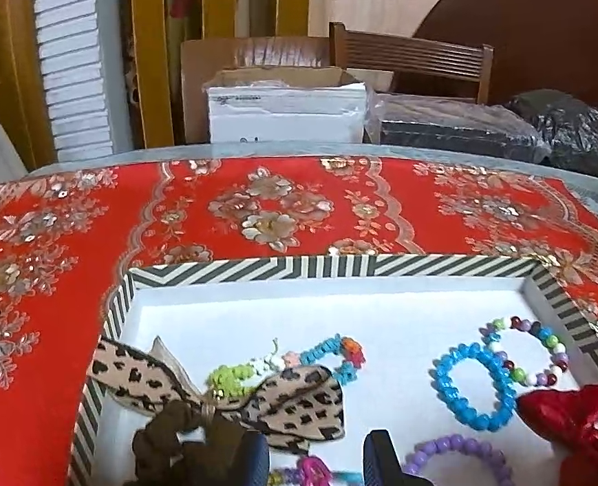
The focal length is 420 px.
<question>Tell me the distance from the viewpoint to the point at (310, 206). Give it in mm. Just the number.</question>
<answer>448</answer>
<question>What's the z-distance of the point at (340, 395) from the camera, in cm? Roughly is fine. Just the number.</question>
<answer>20</answer>
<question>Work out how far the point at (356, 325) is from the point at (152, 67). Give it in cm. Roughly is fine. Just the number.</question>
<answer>94</answer>
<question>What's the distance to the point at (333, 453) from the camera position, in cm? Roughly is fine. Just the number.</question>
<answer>21</answer>
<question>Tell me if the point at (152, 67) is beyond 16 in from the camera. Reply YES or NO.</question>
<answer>YES.</answer>
